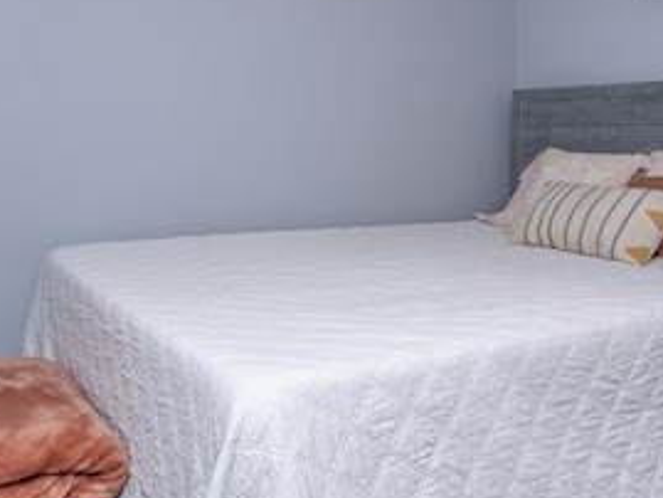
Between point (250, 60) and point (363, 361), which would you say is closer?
point (363, 361)

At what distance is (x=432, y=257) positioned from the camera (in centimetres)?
236

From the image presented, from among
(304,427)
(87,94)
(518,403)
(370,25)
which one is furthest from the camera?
(370,25)

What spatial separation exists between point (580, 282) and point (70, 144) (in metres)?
1.73

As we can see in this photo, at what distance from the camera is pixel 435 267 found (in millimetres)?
2181

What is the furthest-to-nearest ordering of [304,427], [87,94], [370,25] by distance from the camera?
1. [370,25]
2. [87,94]
3. [304,427]

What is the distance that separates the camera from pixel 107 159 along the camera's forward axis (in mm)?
2677

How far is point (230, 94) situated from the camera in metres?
2.88

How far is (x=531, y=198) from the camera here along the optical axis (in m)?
2.73

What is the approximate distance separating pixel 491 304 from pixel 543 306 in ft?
0.37

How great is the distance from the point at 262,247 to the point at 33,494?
1215 millimetres

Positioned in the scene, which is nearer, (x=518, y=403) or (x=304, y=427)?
(x=304, y=427)

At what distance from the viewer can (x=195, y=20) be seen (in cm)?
276

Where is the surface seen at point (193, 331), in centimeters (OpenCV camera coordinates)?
(-26, 15, 146)

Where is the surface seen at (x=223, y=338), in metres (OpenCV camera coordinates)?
(-0.20, 0.16, 1.41)

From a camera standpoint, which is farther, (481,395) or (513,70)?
(513,70)

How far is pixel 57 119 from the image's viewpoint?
257 centimetres

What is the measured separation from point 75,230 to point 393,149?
1395 mm

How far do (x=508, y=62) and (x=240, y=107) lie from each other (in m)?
1.48

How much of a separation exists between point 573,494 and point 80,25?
2.10 m

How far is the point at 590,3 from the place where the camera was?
3255 millimetres

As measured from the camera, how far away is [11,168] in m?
2.51

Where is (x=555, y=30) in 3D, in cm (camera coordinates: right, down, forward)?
(107, -104, 344)
